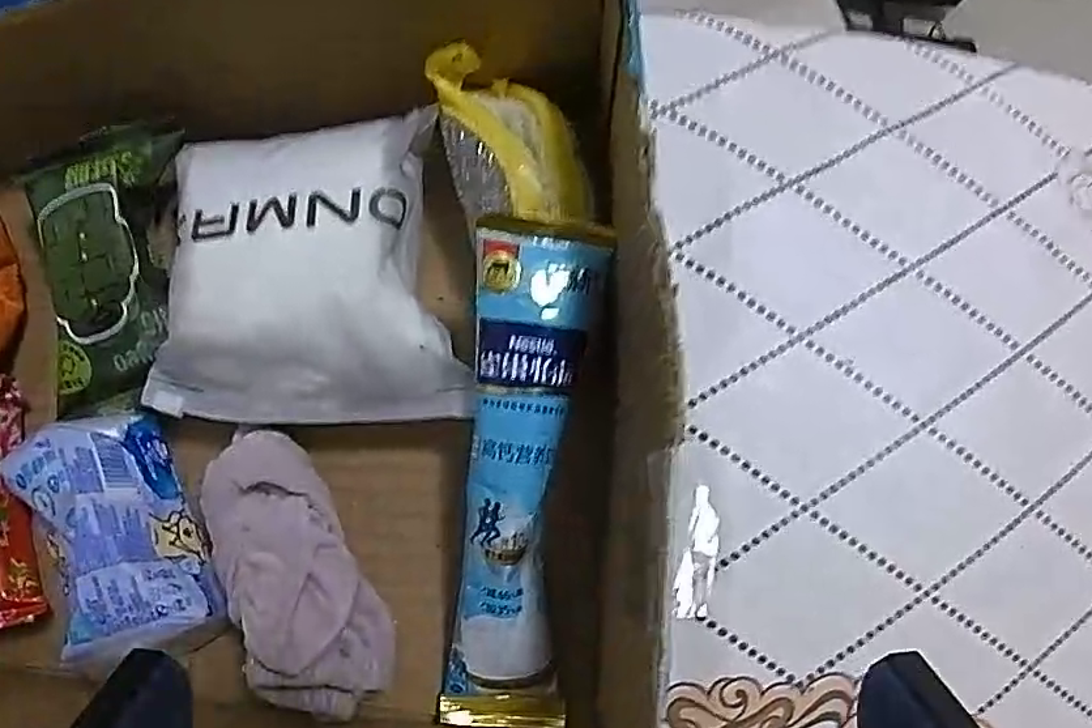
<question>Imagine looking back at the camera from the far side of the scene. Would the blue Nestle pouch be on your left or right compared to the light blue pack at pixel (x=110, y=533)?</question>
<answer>left</answer>
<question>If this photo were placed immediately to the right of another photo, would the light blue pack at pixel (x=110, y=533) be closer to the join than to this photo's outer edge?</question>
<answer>yes</answer>
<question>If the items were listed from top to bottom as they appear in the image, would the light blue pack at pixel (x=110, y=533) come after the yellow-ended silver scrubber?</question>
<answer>yes</answer>
